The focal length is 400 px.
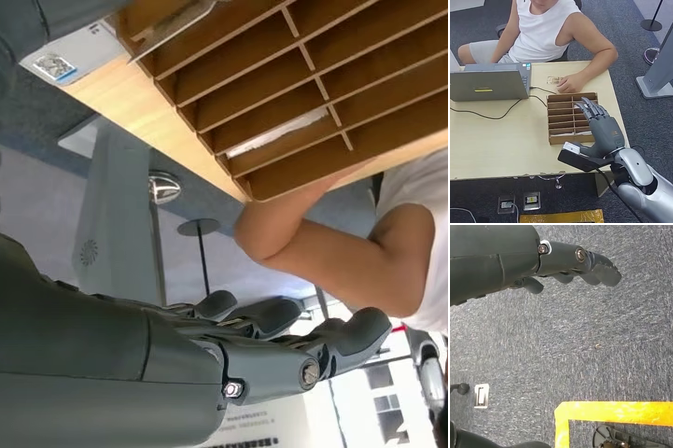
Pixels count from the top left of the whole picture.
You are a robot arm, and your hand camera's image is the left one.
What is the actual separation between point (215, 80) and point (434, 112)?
164 millimetres

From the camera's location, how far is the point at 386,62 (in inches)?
10.43

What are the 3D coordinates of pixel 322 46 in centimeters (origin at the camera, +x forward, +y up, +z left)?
(26.8, 12.1, -6.7)

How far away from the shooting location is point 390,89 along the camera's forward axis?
0.922 feet

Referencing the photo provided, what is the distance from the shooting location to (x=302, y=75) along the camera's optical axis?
0.889 feet

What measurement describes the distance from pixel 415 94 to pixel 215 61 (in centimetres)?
14.3

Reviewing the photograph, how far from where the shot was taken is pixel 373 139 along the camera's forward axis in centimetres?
30.7

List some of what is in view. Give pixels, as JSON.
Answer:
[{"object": "box", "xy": [320, 84]}, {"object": "grey card reader", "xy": [74, 51]}]

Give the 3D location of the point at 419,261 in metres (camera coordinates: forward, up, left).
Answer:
(0.613, -0.061, -0.314)

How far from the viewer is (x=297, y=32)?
251 mm

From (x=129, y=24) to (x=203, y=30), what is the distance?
49mm

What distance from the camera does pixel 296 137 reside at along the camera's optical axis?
1.027 feet

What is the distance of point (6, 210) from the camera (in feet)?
7.250

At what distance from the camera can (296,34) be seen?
25.1 cm
